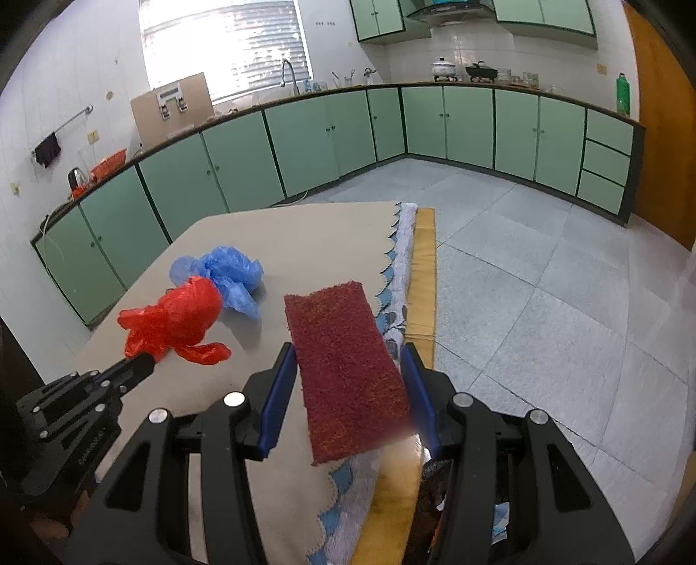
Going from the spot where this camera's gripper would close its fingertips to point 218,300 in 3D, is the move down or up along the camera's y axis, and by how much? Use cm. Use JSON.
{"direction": "up", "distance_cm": 2.5}

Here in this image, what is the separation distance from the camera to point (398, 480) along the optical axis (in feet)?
0.513

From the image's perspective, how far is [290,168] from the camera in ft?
5.687

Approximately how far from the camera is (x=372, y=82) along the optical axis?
223.4cm

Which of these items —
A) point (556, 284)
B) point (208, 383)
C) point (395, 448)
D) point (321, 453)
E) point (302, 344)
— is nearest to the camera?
point (321, 453)

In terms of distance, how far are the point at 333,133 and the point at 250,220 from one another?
163.8 centimetres

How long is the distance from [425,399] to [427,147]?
8.348ft

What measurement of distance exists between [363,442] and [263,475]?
0.417 ft

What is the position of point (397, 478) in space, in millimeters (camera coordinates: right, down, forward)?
(35, 145, 158)

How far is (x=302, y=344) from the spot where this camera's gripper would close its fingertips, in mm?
25

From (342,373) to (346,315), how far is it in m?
0.032

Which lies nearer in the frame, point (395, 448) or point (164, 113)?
point (395, 448)

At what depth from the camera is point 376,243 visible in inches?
14.39

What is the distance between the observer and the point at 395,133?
2181mm

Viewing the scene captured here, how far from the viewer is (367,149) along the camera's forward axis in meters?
2.068

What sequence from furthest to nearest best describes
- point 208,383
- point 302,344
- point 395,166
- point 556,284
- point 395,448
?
1. point 395,166
2. point 556,284
3. point 208,383
4. point 395,448
5. point 302,344

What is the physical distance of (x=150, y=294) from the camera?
1.251ft

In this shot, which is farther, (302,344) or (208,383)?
(208,383)

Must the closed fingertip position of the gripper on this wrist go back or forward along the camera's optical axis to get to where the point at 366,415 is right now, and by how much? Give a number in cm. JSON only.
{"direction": "back", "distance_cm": 2.7}

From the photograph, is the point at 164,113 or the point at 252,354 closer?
the point at 252,354

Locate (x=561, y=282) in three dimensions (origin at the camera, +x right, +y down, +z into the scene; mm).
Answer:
(904, -6, 876)

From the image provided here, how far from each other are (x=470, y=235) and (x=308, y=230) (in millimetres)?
1053

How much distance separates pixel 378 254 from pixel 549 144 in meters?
1.888

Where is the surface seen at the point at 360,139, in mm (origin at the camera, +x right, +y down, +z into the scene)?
(88, -1200, 1979)

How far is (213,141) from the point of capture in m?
1.303

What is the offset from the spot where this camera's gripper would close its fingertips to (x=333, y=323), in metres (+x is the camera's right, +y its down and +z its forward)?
(-0.010, -0.017, 0.004)

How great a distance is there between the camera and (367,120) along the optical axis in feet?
6.308
